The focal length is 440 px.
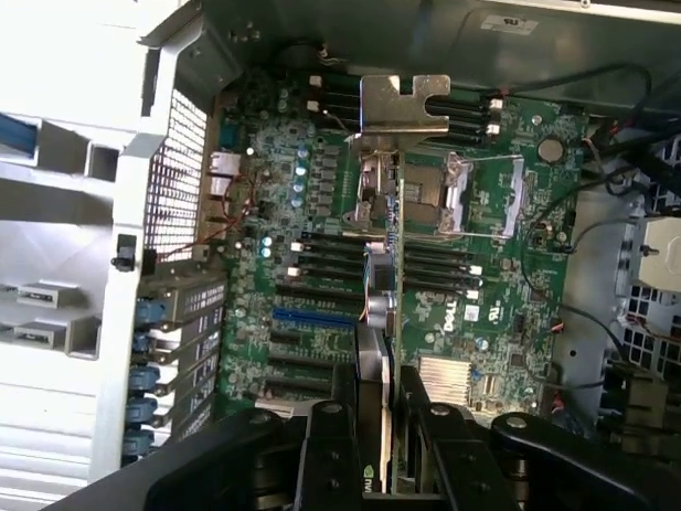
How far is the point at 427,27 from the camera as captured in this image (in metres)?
0.272

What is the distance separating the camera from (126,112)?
0.396m

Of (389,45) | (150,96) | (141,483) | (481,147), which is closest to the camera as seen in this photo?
(141,483)

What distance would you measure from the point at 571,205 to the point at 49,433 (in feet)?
1.691

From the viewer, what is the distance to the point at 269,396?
14.52 inches

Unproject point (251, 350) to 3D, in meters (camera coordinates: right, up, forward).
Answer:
(-0.078, -0.083, 0.378)

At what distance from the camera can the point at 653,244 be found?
0.915 feet

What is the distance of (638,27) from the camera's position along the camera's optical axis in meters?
0.232

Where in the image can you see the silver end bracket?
[403, 104]

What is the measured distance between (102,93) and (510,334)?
1.389ft

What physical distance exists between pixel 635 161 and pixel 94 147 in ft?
1.454

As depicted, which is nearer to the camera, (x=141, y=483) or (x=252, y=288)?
(x=141, y=483)

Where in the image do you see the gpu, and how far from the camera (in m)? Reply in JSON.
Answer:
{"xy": [393, 280], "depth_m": 0.149}

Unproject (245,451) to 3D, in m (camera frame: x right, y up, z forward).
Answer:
(-0.020, -0.042, 0.093)

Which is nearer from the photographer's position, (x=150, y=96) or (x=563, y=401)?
(x=150, y=96)

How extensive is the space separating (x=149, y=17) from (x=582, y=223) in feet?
1.159

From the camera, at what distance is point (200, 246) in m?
0.342

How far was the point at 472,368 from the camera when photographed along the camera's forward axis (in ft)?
1.212

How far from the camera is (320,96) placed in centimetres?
35.7
